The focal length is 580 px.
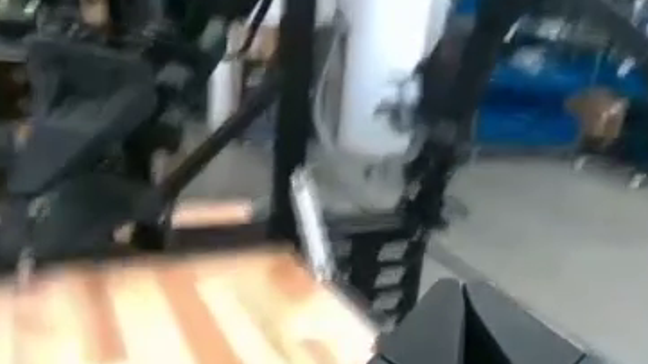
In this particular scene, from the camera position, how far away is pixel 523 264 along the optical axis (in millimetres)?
2968

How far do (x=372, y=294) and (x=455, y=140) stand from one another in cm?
27.2

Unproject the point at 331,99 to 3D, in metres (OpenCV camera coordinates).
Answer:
(0.078, -0.696, 5.024)

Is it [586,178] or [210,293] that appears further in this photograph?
[586,178]

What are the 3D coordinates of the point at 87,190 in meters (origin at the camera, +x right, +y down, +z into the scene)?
(-0.119, 0.005, 0.318)

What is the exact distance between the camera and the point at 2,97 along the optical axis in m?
0.35

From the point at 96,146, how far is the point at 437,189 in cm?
69.3

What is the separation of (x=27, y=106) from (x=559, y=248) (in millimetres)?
3258

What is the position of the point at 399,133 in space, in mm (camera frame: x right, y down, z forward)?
(657, -413, 4984)

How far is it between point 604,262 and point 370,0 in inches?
112.70

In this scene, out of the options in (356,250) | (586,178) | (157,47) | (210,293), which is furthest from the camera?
(586,178)

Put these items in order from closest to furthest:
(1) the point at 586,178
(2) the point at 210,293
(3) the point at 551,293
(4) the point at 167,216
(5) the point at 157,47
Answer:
(5) the point at 157,47 < (4) the point at 167,216 < (2) the point at 210,293 < (3) the point at 551,293 < (1) the point at 586,178

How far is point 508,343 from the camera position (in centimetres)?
7.4

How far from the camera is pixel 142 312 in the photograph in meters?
0.64

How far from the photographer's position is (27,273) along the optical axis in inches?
27.28

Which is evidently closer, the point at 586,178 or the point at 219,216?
the point at 219,216

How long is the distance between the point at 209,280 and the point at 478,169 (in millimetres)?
4388

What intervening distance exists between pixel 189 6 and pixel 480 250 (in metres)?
2.94

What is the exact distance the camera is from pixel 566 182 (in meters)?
4.64

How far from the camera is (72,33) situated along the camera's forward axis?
300 millimetres

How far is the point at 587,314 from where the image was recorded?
2437 millimetres

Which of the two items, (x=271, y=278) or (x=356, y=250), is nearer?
(x=271, y=278)

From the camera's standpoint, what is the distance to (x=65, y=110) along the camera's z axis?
294mm
